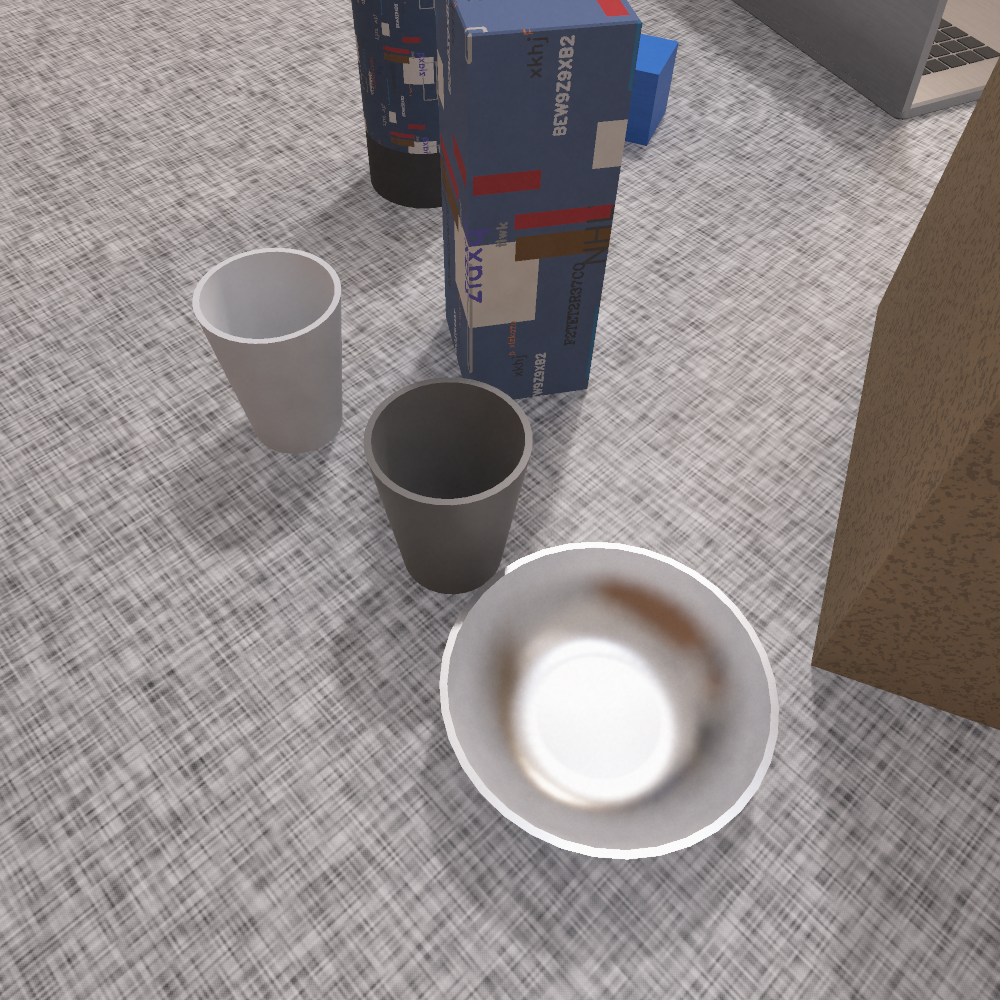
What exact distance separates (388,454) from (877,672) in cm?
22.9

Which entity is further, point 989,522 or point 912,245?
point 912,245

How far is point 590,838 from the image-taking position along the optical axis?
12.27 inches

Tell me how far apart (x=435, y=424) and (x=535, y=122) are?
131 mm

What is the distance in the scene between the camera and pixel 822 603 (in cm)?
39.8

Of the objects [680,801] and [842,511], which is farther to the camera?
[842,511]

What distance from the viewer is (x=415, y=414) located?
36.9 cm

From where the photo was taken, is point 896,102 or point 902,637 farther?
point 896,102

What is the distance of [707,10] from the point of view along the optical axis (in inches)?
30.11

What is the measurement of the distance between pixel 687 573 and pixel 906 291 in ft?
0.69

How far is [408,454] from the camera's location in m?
0.38

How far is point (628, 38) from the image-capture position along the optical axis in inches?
12.75

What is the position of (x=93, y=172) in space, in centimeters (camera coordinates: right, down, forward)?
(-28.3, -22.8, 59.2)

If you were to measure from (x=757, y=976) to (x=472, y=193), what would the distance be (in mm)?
323

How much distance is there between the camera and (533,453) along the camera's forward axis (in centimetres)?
44.9

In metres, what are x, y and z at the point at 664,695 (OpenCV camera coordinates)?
(0.070, 0.084, 0.364)

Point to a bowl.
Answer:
[609, 700]

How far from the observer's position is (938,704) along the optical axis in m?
0.36
